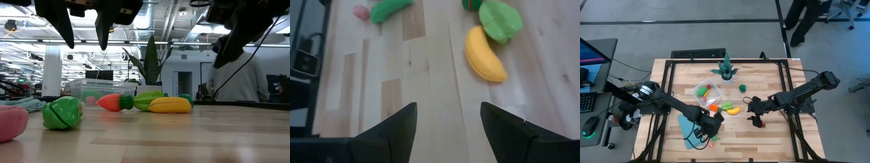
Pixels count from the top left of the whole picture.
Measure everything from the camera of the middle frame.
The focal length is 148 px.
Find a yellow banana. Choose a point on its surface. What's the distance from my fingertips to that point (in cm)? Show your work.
Where the fingertips would meet: pixel (450, 107), depth ~ 10.9 cm
Yellow banana: pixel (485, 54), depth ~ 20.4 cm
Forward = object depth - fingertip depth = 20.4 - 10.9 = 9.5 cm
Right of the fingertips ~ 5.8 cm
Down from the fingertips ~ -5.7 cm
Straight-line distance = sqrt(forward**2 + right**2 + down**2) = sqrt(9.5**2 + 5.8**2 + (-5.7)**2) = 12.5 cm
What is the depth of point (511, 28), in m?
0.20
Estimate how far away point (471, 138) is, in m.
0.20
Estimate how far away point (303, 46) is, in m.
0.29
